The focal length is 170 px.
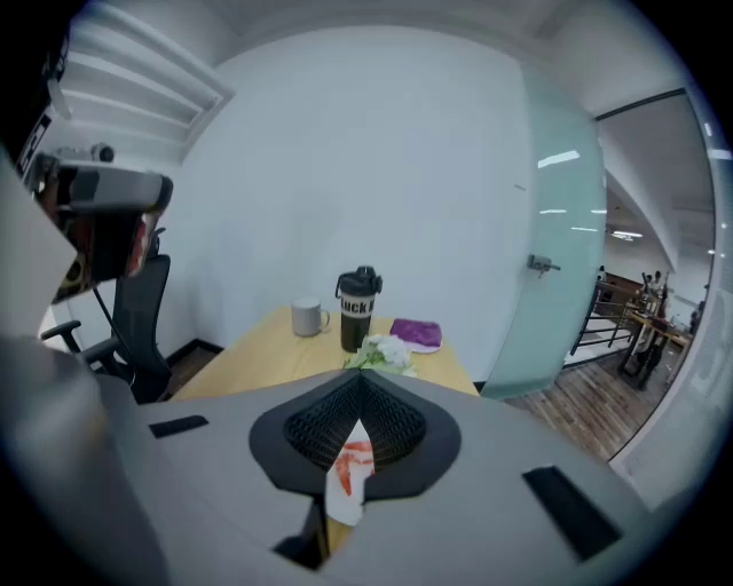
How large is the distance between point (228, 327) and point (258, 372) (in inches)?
44.35

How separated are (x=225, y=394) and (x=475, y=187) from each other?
3.906ft

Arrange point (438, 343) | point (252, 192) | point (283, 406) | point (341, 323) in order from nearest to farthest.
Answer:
point (283, 406) → point (341, 323) → point (438, 343) → point (252, 192)

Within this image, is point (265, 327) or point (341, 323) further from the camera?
point (265, 327)

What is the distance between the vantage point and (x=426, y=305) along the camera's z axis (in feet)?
2.99

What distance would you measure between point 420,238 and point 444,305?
0.39m

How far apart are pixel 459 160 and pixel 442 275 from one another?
59.7 centimetres

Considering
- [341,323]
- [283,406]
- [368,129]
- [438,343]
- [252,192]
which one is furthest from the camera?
[252,192]

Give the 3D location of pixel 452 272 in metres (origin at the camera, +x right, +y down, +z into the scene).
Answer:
(0.458, -0.084, 0.848)

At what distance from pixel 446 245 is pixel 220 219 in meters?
1.35

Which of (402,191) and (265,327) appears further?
(402,191)

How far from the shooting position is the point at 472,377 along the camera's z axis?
3.376 feet

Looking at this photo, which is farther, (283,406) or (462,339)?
(462,339)

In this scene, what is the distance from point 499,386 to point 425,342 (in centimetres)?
107.8

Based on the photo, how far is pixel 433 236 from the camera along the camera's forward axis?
807mm

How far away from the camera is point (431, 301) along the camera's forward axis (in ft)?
2.96

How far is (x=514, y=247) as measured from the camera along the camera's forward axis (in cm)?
77.1

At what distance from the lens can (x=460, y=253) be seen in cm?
81.6

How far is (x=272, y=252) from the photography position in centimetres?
90.4

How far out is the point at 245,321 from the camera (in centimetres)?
106.1

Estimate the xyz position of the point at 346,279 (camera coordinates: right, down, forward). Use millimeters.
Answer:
(-42, -20, 379)

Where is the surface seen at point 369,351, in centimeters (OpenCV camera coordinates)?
(0.8, 12.8, 33.8)

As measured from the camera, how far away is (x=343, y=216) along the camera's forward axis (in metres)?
0.82
